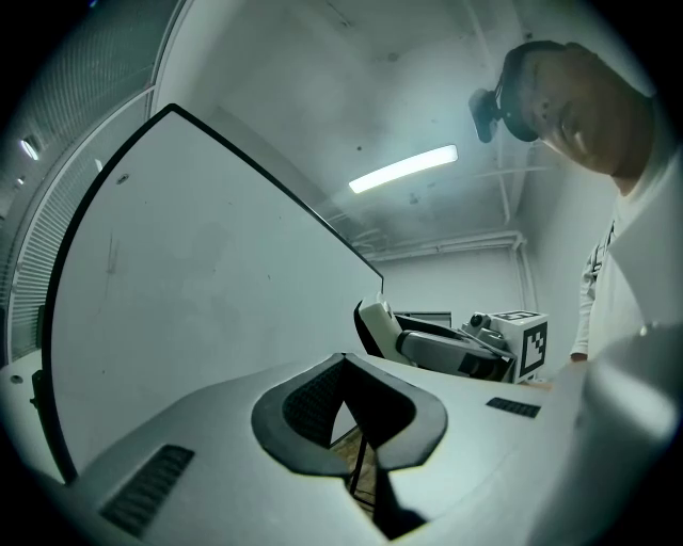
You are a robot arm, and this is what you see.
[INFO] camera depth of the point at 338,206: 2.713 m
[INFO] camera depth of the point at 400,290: 2.748 m
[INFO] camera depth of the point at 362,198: 2.363 m
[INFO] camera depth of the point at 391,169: 1.418 m
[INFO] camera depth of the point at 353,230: 2.996 m
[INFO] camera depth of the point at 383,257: 2.910 m
